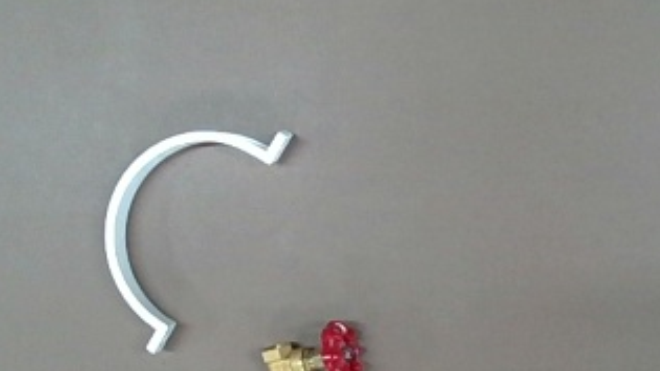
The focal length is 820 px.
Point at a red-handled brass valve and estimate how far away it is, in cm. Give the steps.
Location: (338, 355)
Endpoints: (262, 358), (361, 354)
Span in the image = sqrt((361 - 262)^2 + (358 - 354)^2) = 99 px
Physical span: about 7.7 cm
Distance from the camera = focal length * physical span / span in the image = 820 * 7.7 / 99 = 63.8 cm
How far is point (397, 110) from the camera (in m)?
0.62
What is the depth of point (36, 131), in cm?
63.6
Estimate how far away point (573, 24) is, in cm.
60.8
